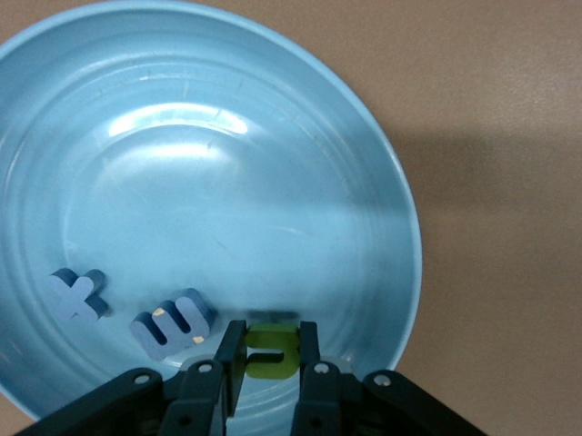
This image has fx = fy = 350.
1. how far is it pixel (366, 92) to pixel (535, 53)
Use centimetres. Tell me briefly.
Straight-line distance, pixel (366, 92) to pixel (535, 53): 6.6 cm.
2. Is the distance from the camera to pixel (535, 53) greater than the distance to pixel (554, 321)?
no
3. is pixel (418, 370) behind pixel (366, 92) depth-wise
yes
